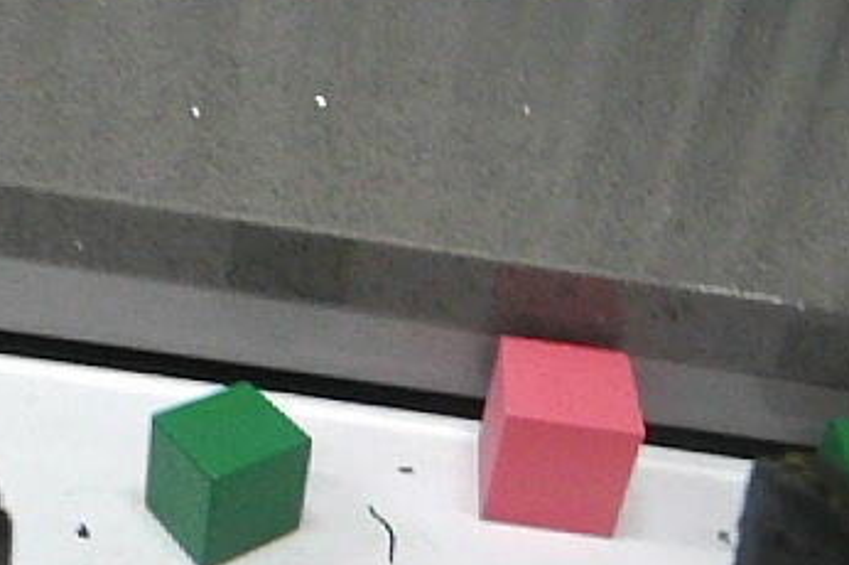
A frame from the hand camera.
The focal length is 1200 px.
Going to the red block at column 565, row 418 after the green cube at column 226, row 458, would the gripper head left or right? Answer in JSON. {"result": "right"}
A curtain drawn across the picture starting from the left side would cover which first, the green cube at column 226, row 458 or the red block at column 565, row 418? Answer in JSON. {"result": "the green cube"}
